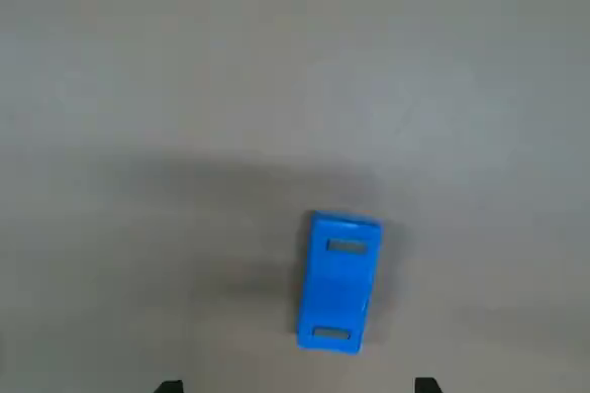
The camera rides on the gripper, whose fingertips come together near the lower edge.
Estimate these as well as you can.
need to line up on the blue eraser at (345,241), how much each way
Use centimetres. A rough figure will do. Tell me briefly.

Just 2 centimetres to the right and 4 centimetres up.

